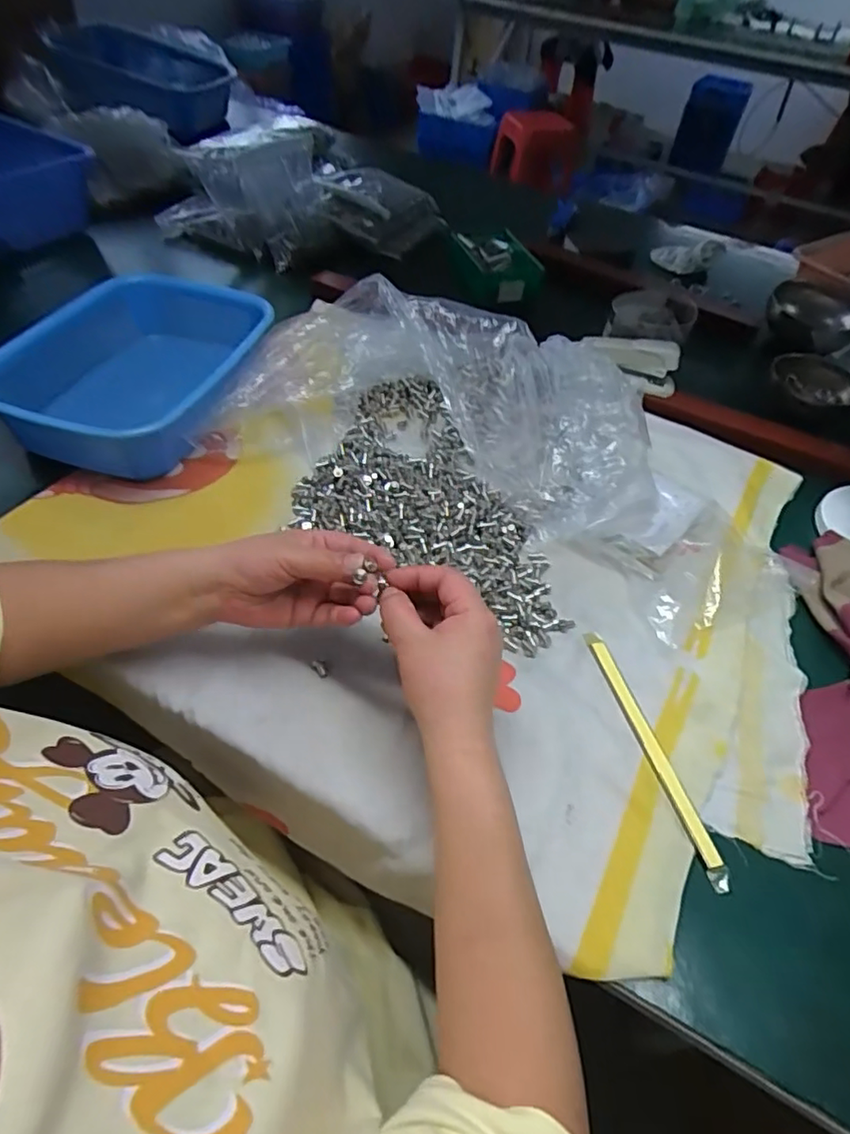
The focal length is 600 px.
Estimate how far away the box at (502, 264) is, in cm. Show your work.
Edges: (455, 267), (543, 267)
Real size ≈ 13.3 cm
Size in pixels = 543 − 455 = 88 px
Distance = focal length × real size / size in pixels = 600 × 13.3 / 88 = 90.7 cm
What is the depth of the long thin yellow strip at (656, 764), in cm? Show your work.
Edges: (592, 634), (728, 893)
Real size ≈ 21.8 cm
Size in pixels = √((728 − 592)² + (893 − 634)²) = 293 px
Distance = focal length × real size / size in pixels = 600 × 21.8 / 293 = 44.6 cm
